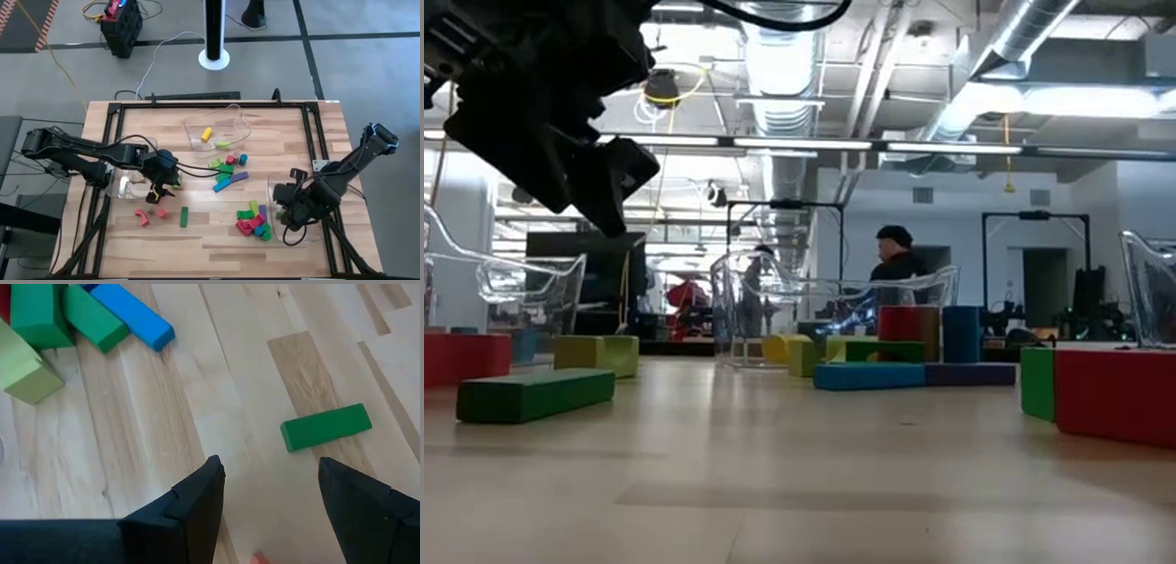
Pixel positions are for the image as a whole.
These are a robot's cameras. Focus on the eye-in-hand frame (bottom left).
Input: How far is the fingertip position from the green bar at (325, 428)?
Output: 11 centimeters
